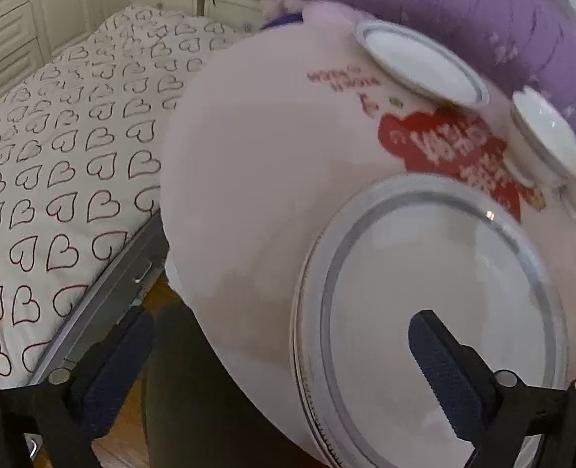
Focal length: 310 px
Query: between point (71, 13) and the round pink table located at (259, 182) which is further from camera
Result: Point (71, 13).
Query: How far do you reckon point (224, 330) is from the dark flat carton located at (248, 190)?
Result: Not found.
Query: Give a pixel on the big plate, and its distance along the optical axis in m.
Result: (456, 282), 0.190 metres
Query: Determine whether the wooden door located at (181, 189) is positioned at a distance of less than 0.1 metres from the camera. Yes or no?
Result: Not in view.
